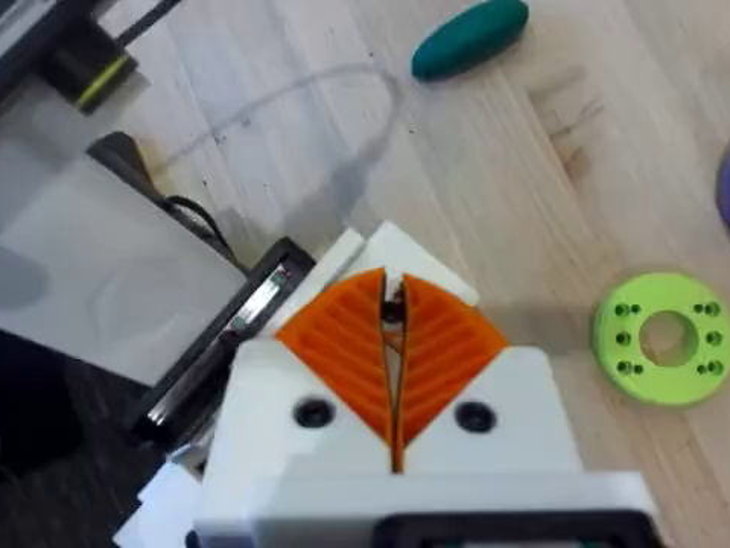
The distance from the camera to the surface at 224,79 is 399 millimeters.
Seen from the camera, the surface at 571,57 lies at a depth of 364 millimeters.
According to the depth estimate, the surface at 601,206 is 362 millimeters from the camera.
